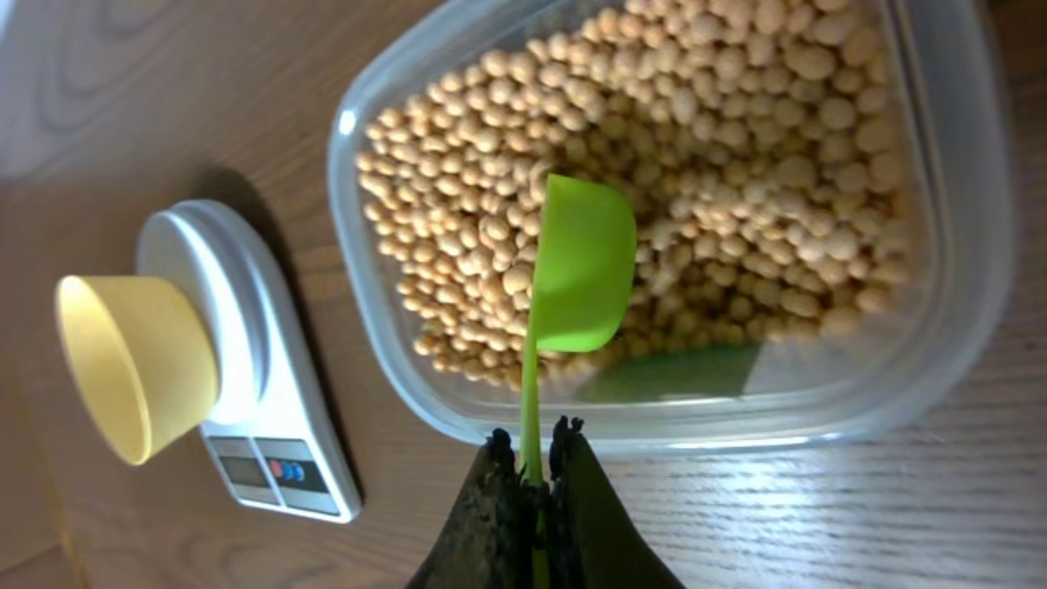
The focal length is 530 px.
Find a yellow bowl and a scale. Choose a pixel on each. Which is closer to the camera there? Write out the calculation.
Yellow bowl: at (136, 344), depth ≈ 28.2 cm
Scale: at (267, 432), depth ≈ 34.2 cm
Compare the depths: 28.2 < 34.2
Answer: yellow bowl
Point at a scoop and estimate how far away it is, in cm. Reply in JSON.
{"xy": [586, 239], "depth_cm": 12.2}
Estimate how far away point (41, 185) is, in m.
0.550
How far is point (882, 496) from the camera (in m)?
0.166
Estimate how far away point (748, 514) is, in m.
0.193
